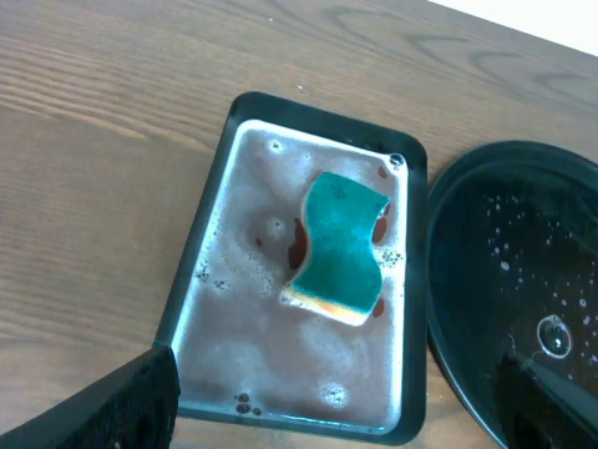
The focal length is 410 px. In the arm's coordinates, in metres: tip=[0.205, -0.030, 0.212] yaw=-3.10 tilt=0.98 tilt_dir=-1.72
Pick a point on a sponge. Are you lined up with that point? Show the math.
Sponge: pixel (340, 243)
Spot straight below the gripper: (246, 418)
Error right in the image ≈ 0.060 m
Error up in the image ≈ 0.130 m
Image right, in the arm's axes = (cos(yaw), sin(yaw)) = (cos(-3.10), sin(-3.10)) = (-0.999, -0.042)
Image up, in the arm's axes = (-sin(yaw), cos(yaw)) = (0.042, -0.999)
Move = error right · image right + error up · image up = 0.060 · (-0.999, -0.042) + 0.130 · (0.042, -0.999) = (-0.054, -0.132) m
New position = tip + move = (0.205, -0.030) + (-0.054, -0.132) = (0.151, -0.162) m
Distance to move = √((-0.054)² + (-0.132)²) = 0.143 m
Lined up (within 0.02 m)? 0.143 ≥ 0.02, so no
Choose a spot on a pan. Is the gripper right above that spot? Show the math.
Pan: pixel (248, 225)
Spot straight below the gripper: (246, 418)
Error right in the image ≈ -0.014 m
Error up in the image ≈ 0.147 m
Image right, in the arm's axes = (cos(yaw), sin(yaw)) = (cos(-3.10), sin(-3.10)) = (-0.999, -0.042)
Image up, in the arm's axes = (-sin(yaw), cos(yaw)) = (0.042, -0.999)
Move = error right · image right + error up · image up = -0.014 · (-0.999, -0.042) + 0.147 · (0.042, -0.999) = (0.020, -0.146) m
New position = tip + move = (0.205, -0.030) + (0.020, -0.146) = (0.225, -0.176) m
Distance to move = √(0.020² + (-0.146)²) = 0.147 m
Lined up (within 0.02 m)? 0.147 ≥ 0.02, so no
